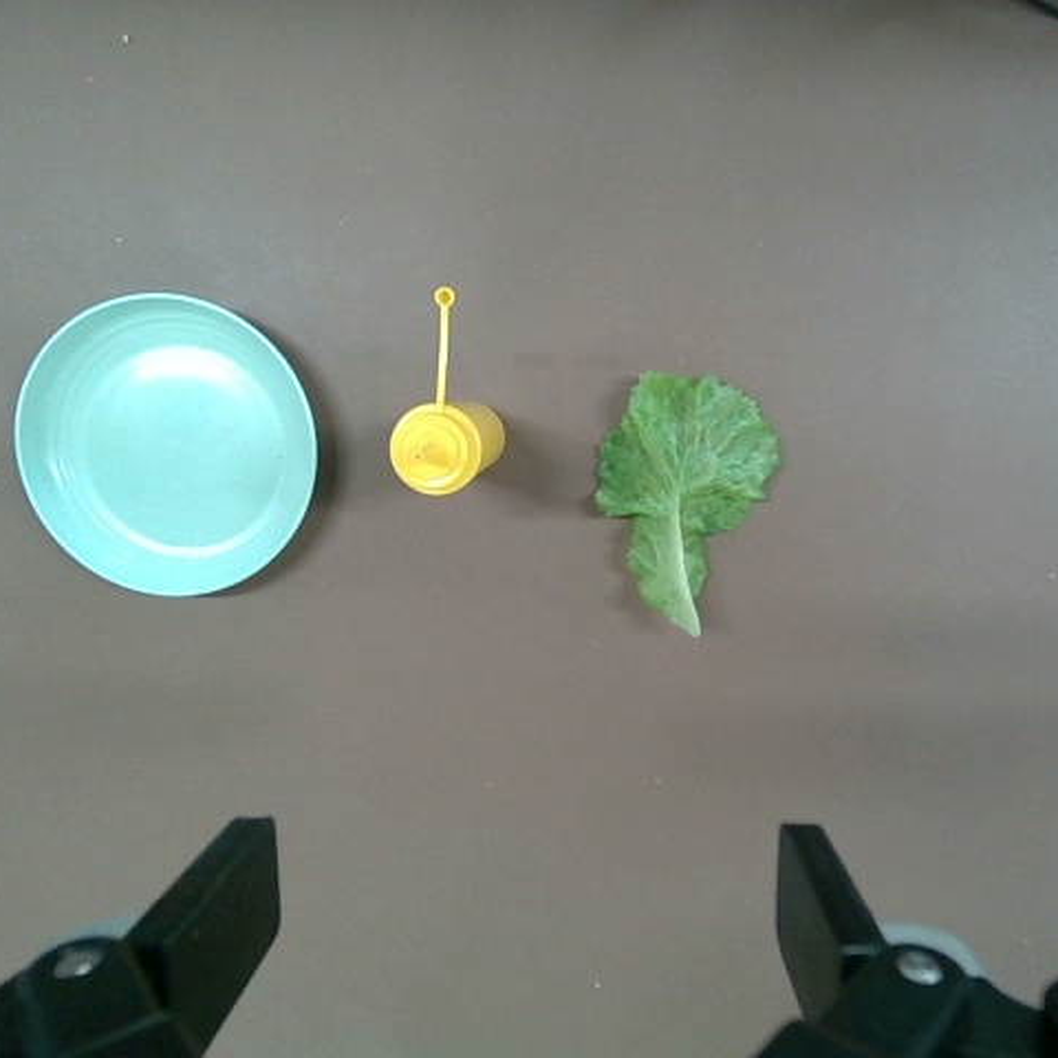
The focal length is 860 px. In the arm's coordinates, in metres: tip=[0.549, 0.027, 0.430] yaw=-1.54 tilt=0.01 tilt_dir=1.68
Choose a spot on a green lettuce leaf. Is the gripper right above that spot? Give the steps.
Green lettuce leaf: pixel (686, 468)
Where the gripper would land: (574, 546)
Offset right in the picture ~ 0.075 m
Offset up in the picture ~ 0.055 m
Picture right, in the arm's axes = (cos(yaw), sin(yaw)) = (cos(-1.54), sin(-1.54)) = (0.031, -1.000)
Picture up, in the arm's axes = (-sin(yaw), cos(yaw)) = (1.000, 0.031)
Move = offset right * picture right + offset up * picture up = 0.075 * (0.031, -1.000) + 0.055 * (1.000, 0.031) = (0.057, -0.073) m
Target = tip + move = (0.549, 0.027) + (0.057, -0.073) = (0.606, -0.046) m
Length of the move = sqrt(0.057**2 + (-0.073)**2) = 0.093 m
Lined up (within 0.02 m)? 0.093 >= 0.02, so no
